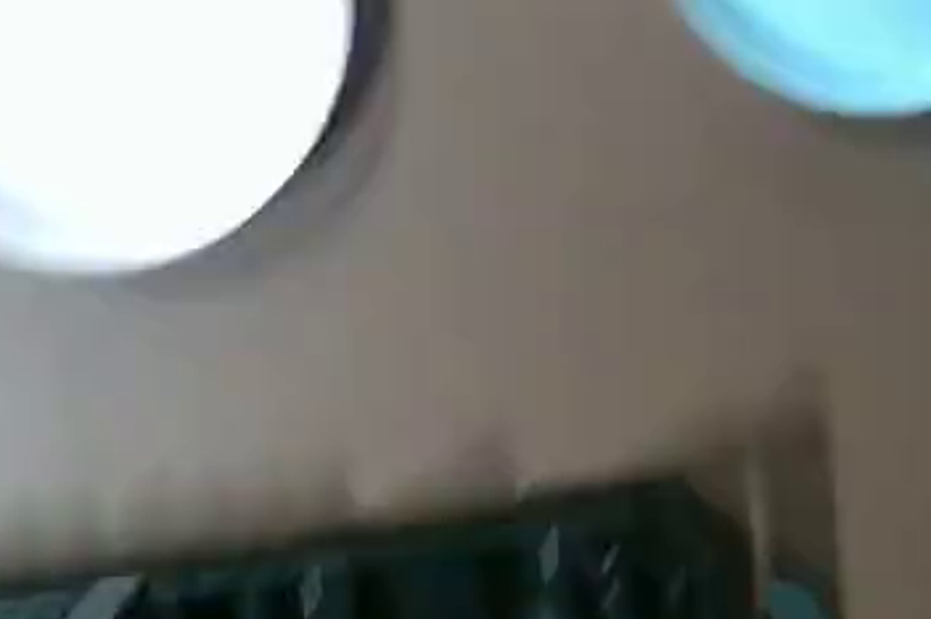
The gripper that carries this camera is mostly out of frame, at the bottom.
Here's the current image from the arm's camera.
**How far away from the fingertips is the white plate at x=83, y=3? (in meters)**
0.303 m

